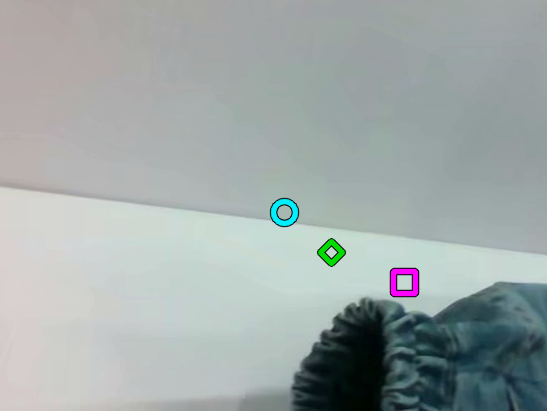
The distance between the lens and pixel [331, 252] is 43.7 centimetres.
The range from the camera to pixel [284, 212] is 44.0 centimetres.
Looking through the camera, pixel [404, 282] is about 43.9 centimetres away.
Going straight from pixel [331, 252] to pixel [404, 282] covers 4.5 centimetres.
